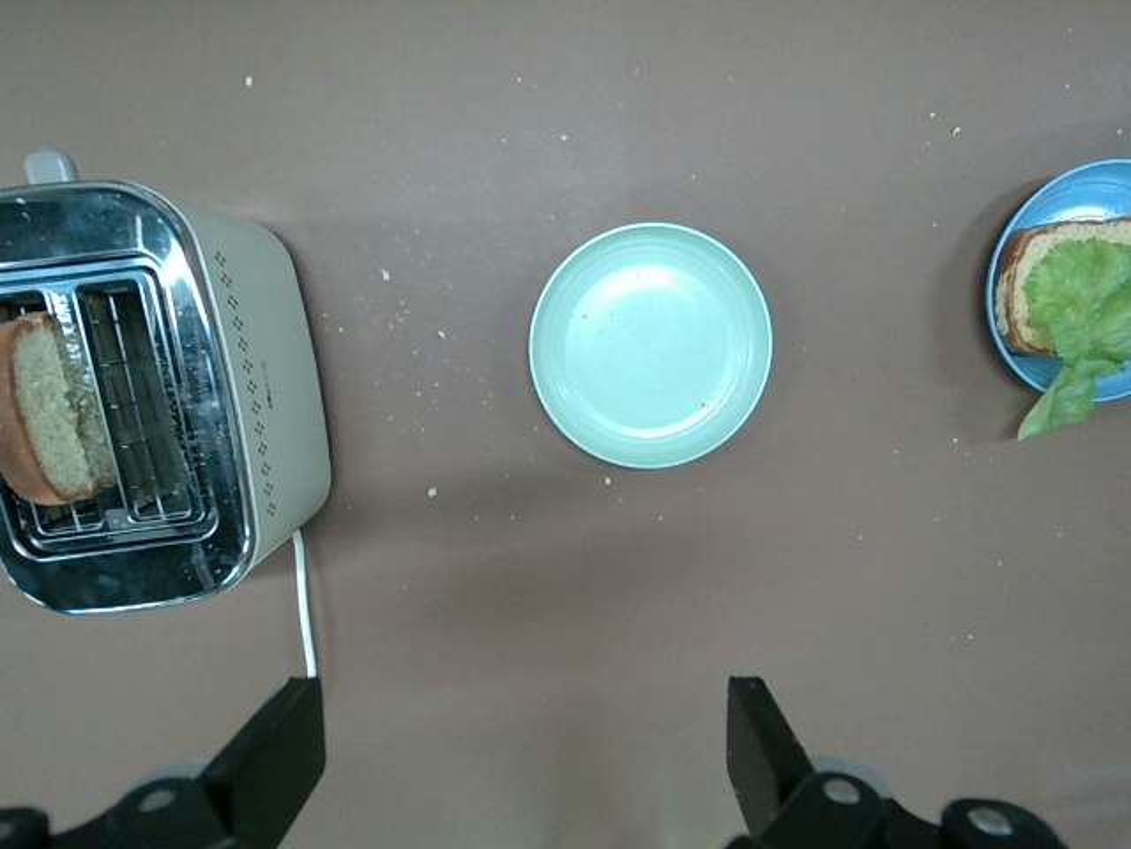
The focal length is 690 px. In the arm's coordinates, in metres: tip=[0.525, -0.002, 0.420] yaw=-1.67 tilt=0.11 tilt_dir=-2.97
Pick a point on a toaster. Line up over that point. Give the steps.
Toaster: at (174, 301)
Where the gripper would land: (543, 408)
Offset right in the picture ≈ -0.201 m
Offset up in the picture ≈ 0.096 m
Picture right, in the arm's axes = (cos(yaw), sin(yaw)) = (cos(-1.67), sin(-1.67)) = (-0.099, -0.995)
Picture up, in the arm's axes = (-sin(yaw), cos(yaw)) = (0.995, -0.099)
Move = offset right × picture right + offset up × picture up = -0.201 × (-0.099, -0.995) + 0.096 × (0.995, -0.099) = (0.115, 0.190) m
New position = tip + move = (0.525, -0.002) + (0.115, 0.190) = (0.640, 0.188) m
Distance to move = √(0.115² + 0.190²) = 0.222 m
Already lined up (within 0.02 m)? 0.222 ≥ 0.02, so no
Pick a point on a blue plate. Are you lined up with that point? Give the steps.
Blue plate: at (649, 328)
Where the gripper would land: (543, 408)
Offset right in the picture ≈ 0.090 m
Offset up in the picture ≈ 0.065 m
Picture right, in the arm's axes = (cos(yaw), sin(yaw)) = (cos(-1.67), sin(-1.67)) = (-0.099, -0.995)
Picture up, in the arm's axes = (-sin(yaw), cos(yaw)) = (0.995, -0.099)
Move = offset right × picture right + offset up × picture up = 0.090 × (-0.099, -0.995) + 0.065 × (0.995, -0.099) = (0.056, -0.096) m
New position = tip + move = (0.525, -0.002) + (0.056, -0.096) = (0.581, -0.098) m
Distance to move = √(0.056² + (-0.096)²) = 0.111 m
Lined up (within 0.02 m)? 0.111 ≥ 0.02, so no
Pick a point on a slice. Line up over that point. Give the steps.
Slice: at (57, 458)
Where the gripper would land: (543, 408)
Offset right in the picture ≈ -0.260 m
Offset up in the picture ≈ 0.013 m, after correcting for the viewing angle (in raw pixels, the point is below the landing spot)
Picture right, in the arm's axes = (cos(yaw), sin(yaw)) = (cos(-1.67), sin(-1.67)) = (-0.099, -0.995)
Picture up, in the arm's axes = (-sin(yaw), cos(yaw)) = (0.995, -0.099)
Move = offset right × picture right + offset up × picture up = -0.260 × (-0.099, -0.995) + 0.013 × (0.995, -0.099) = (0.039, 0.257) m
New position = tip + move = (0.525, -0.002) + (0.039, 0.257) = (0.564, 0.255) m
Distance to move = √(0.039² + 0.257²) = 0.260 m
Already lined up (within 0.02 m)? 0.260 ≥ 0.02, so no
